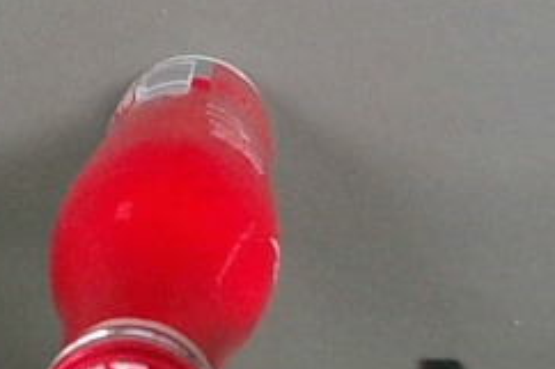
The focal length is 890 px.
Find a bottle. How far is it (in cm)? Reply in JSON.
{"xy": [166, 253], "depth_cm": 15.7}
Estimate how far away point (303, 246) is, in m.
0.32
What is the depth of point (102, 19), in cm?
29.8
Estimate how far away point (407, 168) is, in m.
0.31
